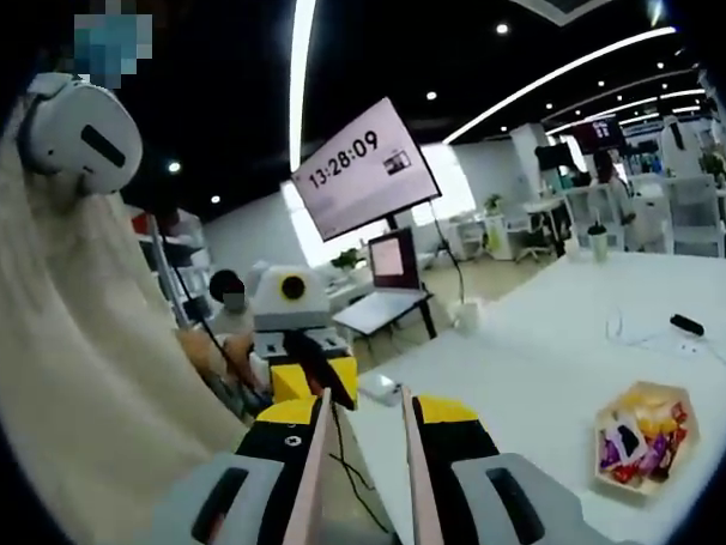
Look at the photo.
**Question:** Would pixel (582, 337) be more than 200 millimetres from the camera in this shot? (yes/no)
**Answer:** yes

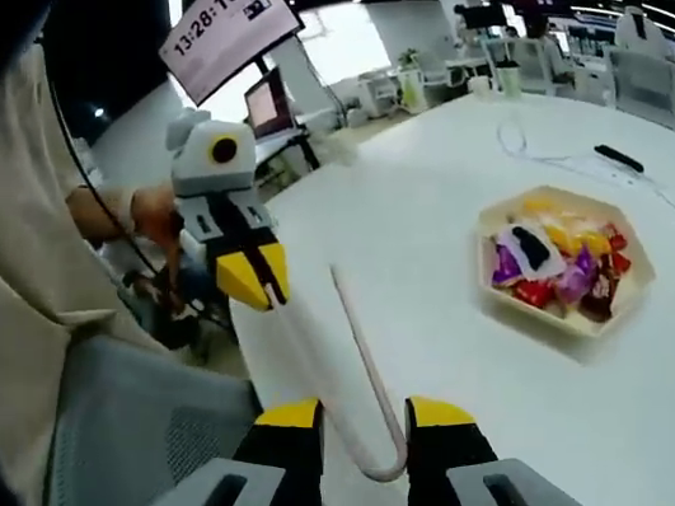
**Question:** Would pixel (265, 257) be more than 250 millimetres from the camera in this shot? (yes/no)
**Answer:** no

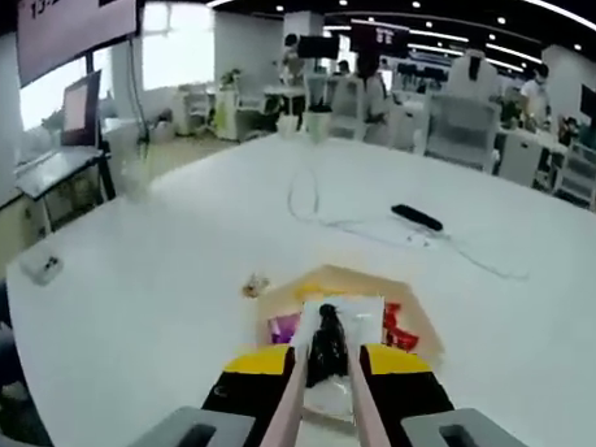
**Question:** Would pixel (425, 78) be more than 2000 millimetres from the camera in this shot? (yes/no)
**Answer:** yes

